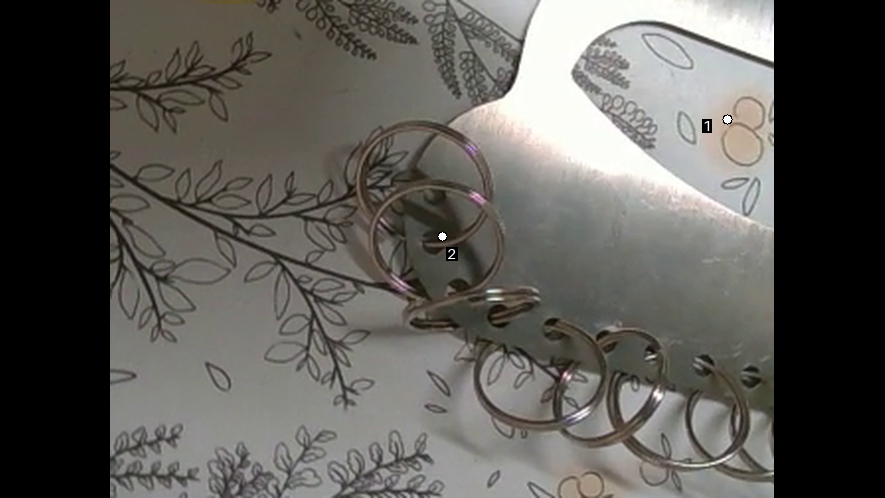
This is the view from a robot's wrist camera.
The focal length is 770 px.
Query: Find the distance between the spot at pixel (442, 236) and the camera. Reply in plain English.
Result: That's 0.137 m.
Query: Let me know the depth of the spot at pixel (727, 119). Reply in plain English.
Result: About 0.147 m.
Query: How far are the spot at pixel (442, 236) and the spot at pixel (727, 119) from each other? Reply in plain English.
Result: Looks like 0.060 m.
